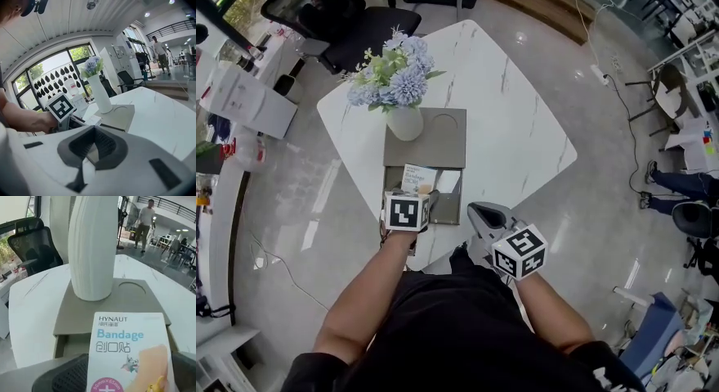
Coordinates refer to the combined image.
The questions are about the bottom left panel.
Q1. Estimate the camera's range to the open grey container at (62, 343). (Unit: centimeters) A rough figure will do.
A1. Approx. 17 centimeters.

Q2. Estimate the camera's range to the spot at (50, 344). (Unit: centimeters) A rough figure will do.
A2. Approx. 19 centimeters.

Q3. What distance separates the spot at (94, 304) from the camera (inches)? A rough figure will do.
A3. Approx. 8 inches.

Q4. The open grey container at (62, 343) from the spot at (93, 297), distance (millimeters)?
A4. Approx. 113 millimeters.

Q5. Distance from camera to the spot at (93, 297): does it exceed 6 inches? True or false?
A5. True.

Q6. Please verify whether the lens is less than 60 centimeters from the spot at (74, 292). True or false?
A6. True.

